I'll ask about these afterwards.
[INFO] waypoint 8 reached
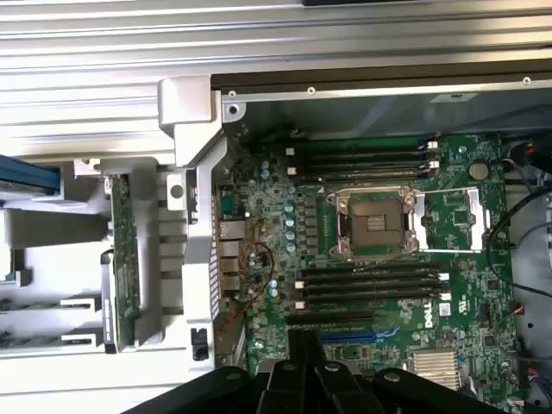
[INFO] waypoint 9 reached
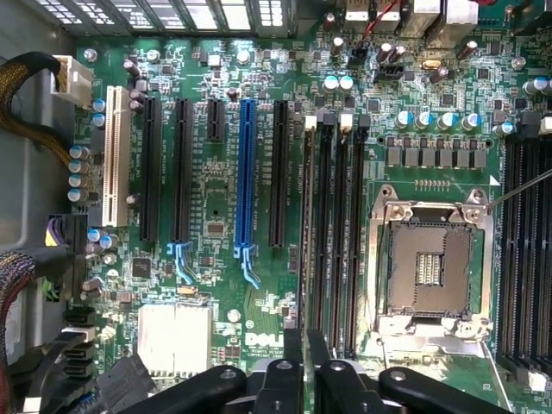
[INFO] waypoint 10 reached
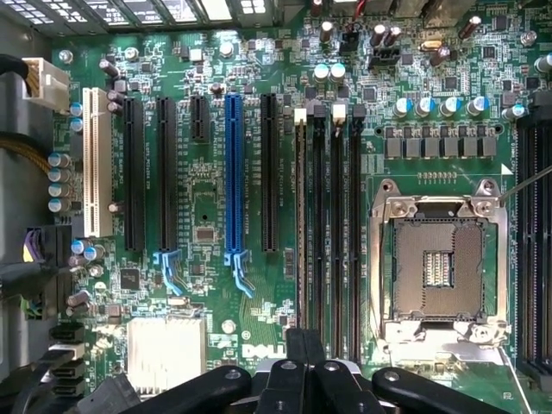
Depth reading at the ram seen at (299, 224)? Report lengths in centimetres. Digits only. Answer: 19.9
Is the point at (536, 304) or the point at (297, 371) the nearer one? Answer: point at (297, 371)
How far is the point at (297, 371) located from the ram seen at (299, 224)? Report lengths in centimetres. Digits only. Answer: 11.0
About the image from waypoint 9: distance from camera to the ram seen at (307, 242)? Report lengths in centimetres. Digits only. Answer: 21.4
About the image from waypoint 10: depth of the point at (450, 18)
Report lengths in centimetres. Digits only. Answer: 18.3
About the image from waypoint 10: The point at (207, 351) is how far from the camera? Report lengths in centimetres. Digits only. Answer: 20.5
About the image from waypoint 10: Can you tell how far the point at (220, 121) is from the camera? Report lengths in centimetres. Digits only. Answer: 20.4
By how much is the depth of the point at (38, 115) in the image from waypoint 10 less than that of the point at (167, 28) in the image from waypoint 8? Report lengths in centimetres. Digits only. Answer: 18.9
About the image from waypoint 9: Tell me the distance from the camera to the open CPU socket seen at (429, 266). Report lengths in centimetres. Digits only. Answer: 21.2
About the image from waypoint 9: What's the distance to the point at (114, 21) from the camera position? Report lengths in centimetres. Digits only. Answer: 20.5
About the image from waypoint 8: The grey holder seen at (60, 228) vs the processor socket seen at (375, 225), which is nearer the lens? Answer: grey holder
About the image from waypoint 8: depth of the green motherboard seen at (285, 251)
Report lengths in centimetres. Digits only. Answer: 36.2
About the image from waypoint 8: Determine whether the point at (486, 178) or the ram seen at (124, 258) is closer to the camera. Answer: ram seen at (124, 258)
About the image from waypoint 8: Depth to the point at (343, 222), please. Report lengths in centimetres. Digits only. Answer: 36.2
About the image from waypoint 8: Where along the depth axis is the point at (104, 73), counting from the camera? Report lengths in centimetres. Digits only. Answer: 39.3
